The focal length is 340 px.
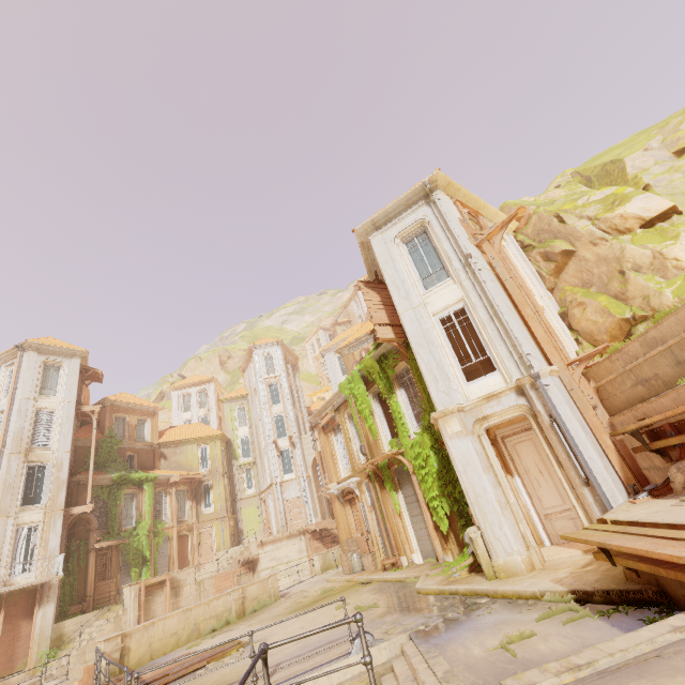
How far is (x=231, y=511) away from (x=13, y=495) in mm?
19619

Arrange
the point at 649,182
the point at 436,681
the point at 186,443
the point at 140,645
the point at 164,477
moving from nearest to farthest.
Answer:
1. the point at 436,681
2. the point at 140,645
3. the point at 649,182
4. the point at 164,477
5. the point at 186,443

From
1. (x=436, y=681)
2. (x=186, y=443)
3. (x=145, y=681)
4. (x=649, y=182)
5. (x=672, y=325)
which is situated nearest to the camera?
(x=436, y=681)

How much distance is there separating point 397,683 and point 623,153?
23.1 m

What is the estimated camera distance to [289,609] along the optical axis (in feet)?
46.0

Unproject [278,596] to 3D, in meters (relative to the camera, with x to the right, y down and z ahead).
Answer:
(-3.18, 12.68, 17.08)

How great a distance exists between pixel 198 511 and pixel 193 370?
3503cm

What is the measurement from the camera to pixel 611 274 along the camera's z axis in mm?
12258

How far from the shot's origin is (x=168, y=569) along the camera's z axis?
96.9 feet

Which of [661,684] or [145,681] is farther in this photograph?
[145,681]

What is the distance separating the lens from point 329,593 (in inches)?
590

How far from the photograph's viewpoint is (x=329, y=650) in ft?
26.1

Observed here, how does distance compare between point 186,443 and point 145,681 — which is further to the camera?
point 186,443

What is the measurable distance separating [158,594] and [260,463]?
16.4m

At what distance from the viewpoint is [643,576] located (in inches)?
232

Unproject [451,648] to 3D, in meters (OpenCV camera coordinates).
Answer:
(2.00, 5.62, 6.30)

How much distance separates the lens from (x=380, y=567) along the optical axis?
1639 centimetres

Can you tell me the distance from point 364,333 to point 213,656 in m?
17.2

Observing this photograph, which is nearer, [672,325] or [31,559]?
[672,325]

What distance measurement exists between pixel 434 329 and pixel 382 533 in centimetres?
994

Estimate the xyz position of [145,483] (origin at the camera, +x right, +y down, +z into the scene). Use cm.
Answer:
(-1755, 1251, 3044)

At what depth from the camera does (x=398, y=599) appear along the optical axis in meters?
10.6

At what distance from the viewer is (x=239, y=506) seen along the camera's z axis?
124ft
